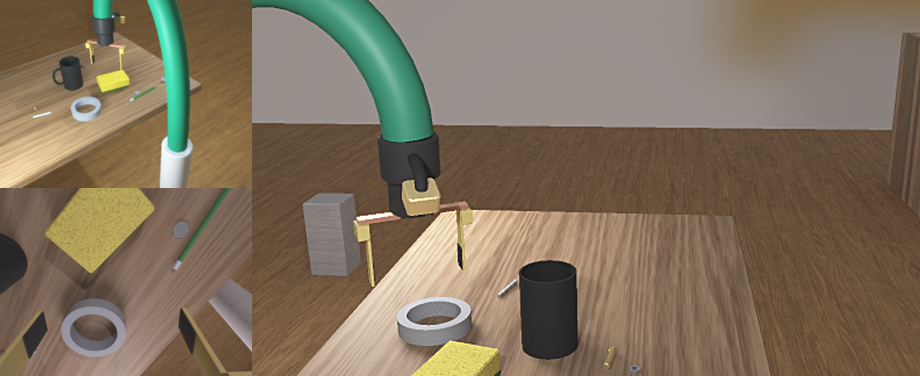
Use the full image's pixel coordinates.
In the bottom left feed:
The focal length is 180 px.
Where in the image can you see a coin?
[180,229]

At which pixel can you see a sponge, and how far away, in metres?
[98, 222], 0.202 metres

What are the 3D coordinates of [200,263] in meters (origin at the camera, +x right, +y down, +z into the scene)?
(0.111, -0.028, 0.263)

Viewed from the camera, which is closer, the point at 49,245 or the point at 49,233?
the point at 49,233

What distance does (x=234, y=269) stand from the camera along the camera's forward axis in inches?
10.57

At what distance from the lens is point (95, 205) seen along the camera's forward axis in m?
0.194

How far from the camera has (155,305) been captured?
0.292 meters

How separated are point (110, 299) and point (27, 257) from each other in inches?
5.36

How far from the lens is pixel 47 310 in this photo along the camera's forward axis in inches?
11.51

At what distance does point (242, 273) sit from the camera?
1.010m

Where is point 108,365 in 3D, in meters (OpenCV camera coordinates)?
(-0.035, 0.165, 0.349)

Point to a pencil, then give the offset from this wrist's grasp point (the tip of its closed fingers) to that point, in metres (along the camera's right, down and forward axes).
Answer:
(201,227), offset (0.111, -0.102, 0.093)

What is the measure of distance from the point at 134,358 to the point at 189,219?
10.46 inches

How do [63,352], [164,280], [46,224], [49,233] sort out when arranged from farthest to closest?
[63,352] → [164,280] → [46,224] → [49,233]

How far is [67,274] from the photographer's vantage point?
0.266 metres

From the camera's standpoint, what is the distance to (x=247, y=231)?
0.803 ft

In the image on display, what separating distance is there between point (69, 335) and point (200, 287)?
8.74 inches

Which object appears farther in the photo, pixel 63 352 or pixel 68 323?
pixel 63 352

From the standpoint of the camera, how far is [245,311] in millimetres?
377

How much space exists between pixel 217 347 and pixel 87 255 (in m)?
1.331
